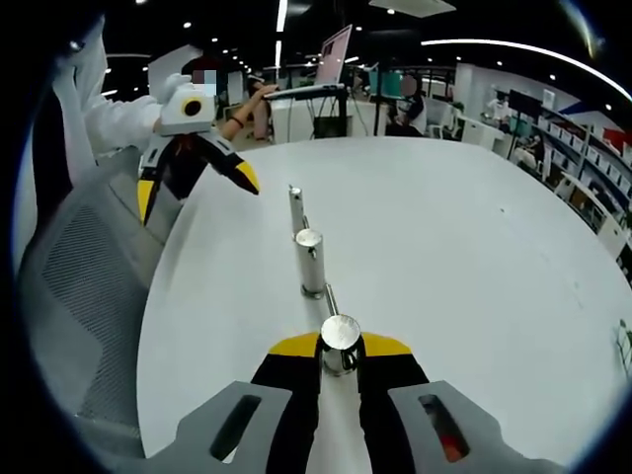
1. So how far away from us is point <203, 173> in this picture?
44.4cm
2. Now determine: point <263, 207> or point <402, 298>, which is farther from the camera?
Point <263, 207>
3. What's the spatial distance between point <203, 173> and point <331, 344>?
52.3cm
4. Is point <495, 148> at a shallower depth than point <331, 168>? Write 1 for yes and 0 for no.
0
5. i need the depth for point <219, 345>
14.7cm
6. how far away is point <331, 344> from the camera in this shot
9.5cm
